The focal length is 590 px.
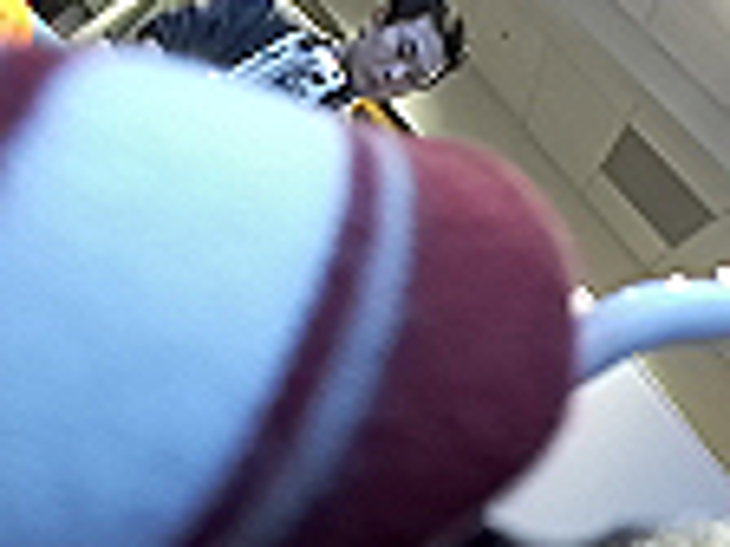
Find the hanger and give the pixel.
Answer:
(707, 322)

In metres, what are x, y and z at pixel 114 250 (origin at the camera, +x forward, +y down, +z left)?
(0.064, -0.003, 0.029)

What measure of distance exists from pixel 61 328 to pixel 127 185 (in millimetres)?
19

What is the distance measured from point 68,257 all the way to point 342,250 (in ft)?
0.109

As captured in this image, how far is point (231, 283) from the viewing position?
0.069 meters

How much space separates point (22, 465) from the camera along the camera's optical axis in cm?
5.8

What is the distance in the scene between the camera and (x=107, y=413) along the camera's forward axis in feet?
0.202

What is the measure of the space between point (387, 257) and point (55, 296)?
4.1cm

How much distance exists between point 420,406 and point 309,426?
0.049 feet

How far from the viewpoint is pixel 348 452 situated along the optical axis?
0.072 metres

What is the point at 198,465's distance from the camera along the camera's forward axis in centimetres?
6.5

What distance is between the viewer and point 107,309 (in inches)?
2.48

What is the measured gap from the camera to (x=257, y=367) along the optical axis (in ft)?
0.223

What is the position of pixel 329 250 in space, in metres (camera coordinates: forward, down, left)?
(0.075, -0.003, 0.005)

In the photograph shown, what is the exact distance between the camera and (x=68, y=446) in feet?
0.196
